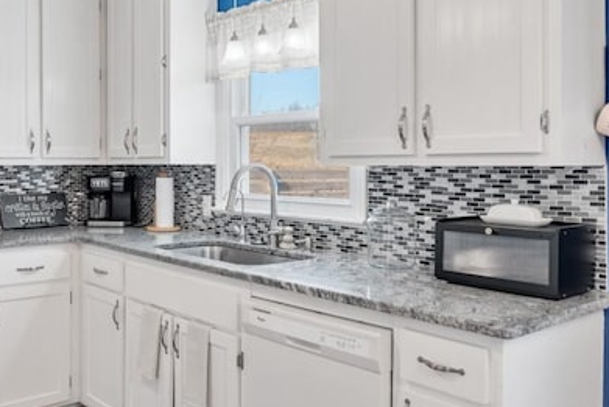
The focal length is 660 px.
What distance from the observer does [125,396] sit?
9.87 feet

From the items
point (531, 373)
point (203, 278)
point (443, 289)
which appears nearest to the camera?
point (531, 373)

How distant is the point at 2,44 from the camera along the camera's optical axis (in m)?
3.33

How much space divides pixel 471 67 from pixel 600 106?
0.38 m

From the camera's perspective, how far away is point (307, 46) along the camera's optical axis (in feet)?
9.43

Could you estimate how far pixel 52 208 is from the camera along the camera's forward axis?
3.77 meters

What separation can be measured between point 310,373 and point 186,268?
0.75 meters

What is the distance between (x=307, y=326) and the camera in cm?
211

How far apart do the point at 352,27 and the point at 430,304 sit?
103 centimetres

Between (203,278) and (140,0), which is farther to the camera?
(140,0)

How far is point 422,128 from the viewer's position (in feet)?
7.11

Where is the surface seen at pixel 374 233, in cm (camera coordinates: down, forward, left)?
(12, 267, -27)

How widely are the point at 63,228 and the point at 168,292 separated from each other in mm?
1324

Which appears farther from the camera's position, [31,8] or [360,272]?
[31,8]

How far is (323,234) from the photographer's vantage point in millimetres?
2924

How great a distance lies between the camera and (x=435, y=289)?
209cm

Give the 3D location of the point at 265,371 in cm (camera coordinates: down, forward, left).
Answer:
(57, 227, 13)

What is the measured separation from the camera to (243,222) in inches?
125

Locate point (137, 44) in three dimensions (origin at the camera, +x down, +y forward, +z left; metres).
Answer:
(-0.85, 3.47, 0.89)

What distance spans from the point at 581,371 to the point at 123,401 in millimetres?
1961

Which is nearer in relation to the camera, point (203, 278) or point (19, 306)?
point (203, 278)

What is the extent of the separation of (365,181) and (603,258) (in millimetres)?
987

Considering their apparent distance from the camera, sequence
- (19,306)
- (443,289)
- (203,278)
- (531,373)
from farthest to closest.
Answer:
(19,306), (203,278), (443,289), (531,373)
